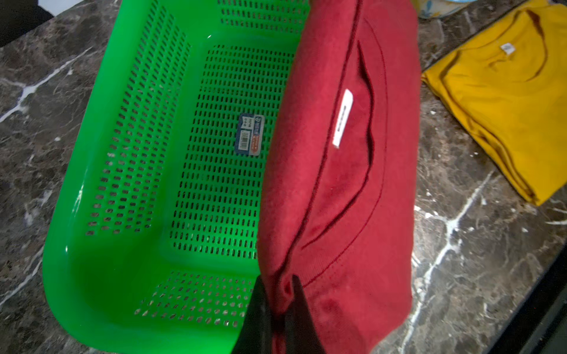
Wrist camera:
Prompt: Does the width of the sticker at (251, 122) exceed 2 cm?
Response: yes

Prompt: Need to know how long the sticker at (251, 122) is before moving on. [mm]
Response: about 52 mm

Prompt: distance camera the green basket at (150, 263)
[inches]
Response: about 8.5 in

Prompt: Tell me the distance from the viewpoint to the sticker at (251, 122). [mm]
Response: about 266 mm

